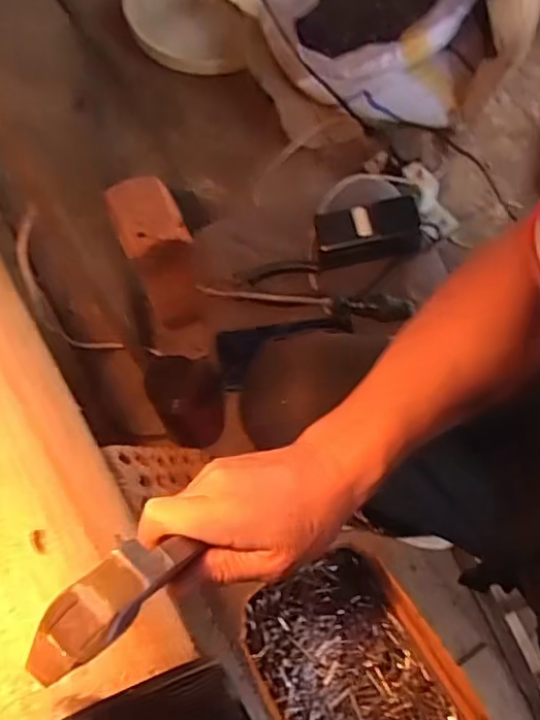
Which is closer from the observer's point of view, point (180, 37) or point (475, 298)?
point (475, 298)

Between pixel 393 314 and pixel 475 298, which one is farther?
pixel 393 314

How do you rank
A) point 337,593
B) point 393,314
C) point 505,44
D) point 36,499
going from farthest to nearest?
point 505,44 → point 393,314 → point 337,593 → point 36,499

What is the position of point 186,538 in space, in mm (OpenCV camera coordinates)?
(-45, 99, 338)

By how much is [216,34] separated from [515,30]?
1.697 feet

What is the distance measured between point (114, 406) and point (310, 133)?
57.1cm

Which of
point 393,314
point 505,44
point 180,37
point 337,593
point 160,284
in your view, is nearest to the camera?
point 337,593

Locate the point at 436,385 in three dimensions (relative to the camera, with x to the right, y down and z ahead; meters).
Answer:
(0.107, 0.018, 0.398)

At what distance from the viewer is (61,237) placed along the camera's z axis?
3.573 ft

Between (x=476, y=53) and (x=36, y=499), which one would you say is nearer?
(x=36, y=499)

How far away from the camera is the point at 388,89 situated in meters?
1.073

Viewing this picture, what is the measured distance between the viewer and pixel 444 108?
111.5 cm

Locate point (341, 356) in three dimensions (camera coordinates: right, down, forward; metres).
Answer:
(0.061, 0.000, 0.529)

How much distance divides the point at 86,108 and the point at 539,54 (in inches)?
31.09

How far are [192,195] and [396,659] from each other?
2.854ft

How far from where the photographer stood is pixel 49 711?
29.6 cm

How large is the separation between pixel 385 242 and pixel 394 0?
2.146ft

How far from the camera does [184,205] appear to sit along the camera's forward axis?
1127mm

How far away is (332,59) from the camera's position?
1.063 metres

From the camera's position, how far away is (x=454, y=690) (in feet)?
1.364

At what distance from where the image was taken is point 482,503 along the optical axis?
499mm

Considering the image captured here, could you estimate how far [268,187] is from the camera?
1.171 m

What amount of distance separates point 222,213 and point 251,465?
834mm
